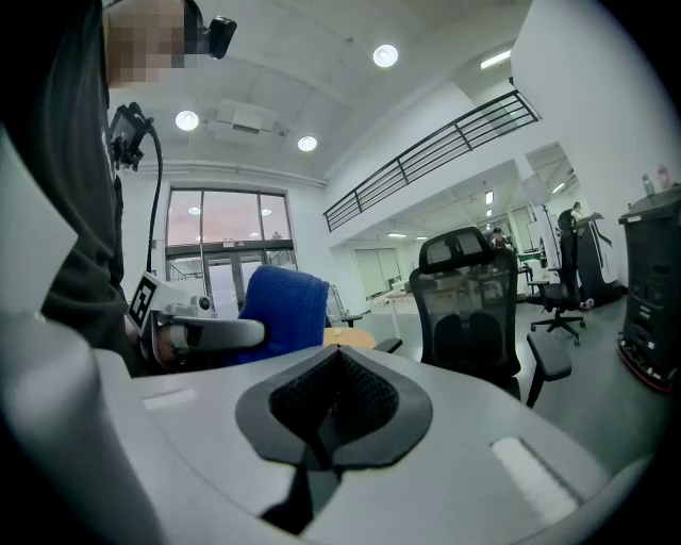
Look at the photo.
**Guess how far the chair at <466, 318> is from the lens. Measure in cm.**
about 59.4 centimeters

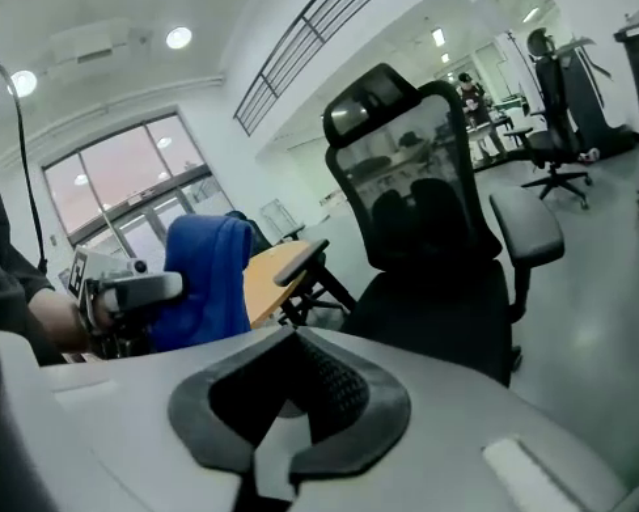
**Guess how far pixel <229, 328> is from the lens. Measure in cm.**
about 14.2 centimeters

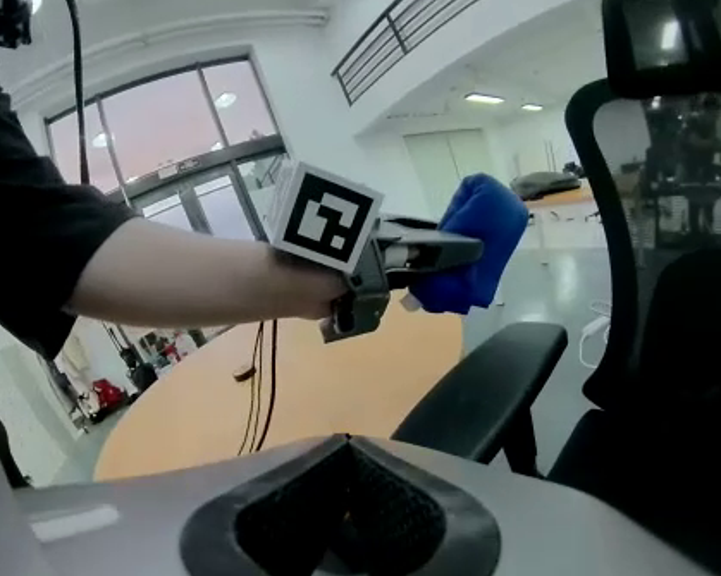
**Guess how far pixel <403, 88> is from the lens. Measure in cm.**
about 323.7 centimeters

